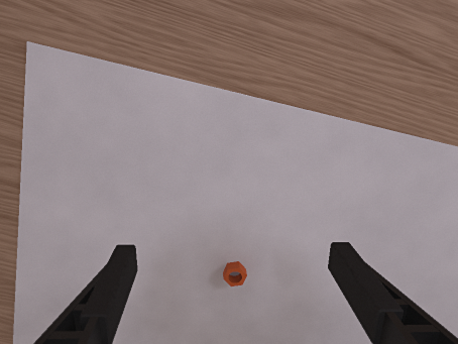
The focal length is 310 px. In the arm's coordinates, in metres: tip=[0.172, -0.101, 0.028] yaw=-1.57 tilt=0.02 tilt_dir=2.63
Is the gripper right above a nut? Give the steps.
Nut: pixel (234, 278)
Spot straight below the gripper: (225, 178)
Offset right in the image ≈ 0.009 m
Offset up in the image ≈ -0.083 m
Image right, in the arm's axes = (cos(yaw), sin(yaw)) = (cos(-1.57), sin(-1.57)) = (0.001, -1.000)
Image up, in the arm's axes = (-sin(yaw), cos(yaw)) = (1.000, 0.001)
Move = offset right × image right + offset up × image up = 0.009 × (0.001, -1.000) + (-0.083) × (1.000, 0.001) = (-0.083, -0.009) m
Goal = tip + move = (0.172, -0.101) + (-0.083, -0.009) = (0.089, -0.110) m
Distance to move = √((-0.083)² + (-0.009)²) = 0.083 m
Lined up (within 0.02 m)? 0.083 ≥ 0.02, so no
